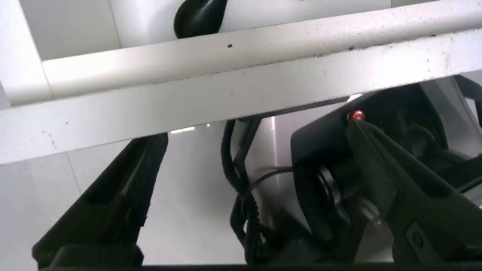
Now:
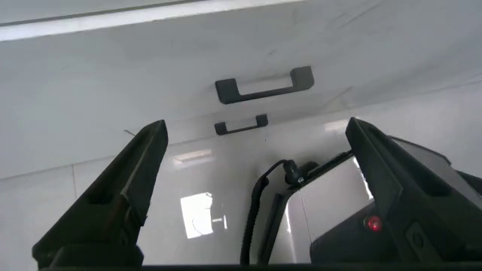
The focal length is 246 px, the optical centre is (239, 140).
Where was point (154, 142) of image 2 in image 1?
on the gripper
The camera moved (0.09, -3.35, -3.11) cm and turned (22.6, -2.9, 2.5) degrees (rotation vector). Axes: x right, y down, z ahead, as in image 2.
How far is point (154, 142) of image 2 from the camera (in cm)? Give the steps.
In image 1: it moves with the camera, so can't triangulate
Depth ≈ 11.1 cm
